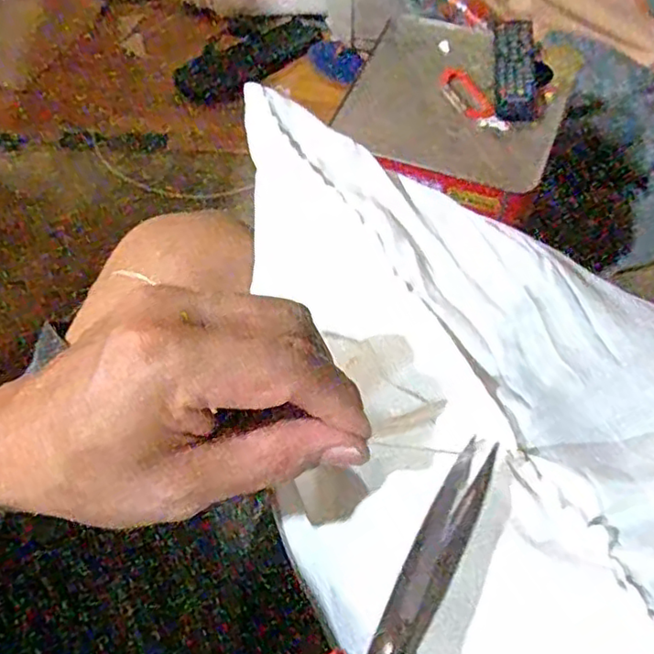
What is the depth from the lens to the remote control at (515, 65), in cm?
72.0
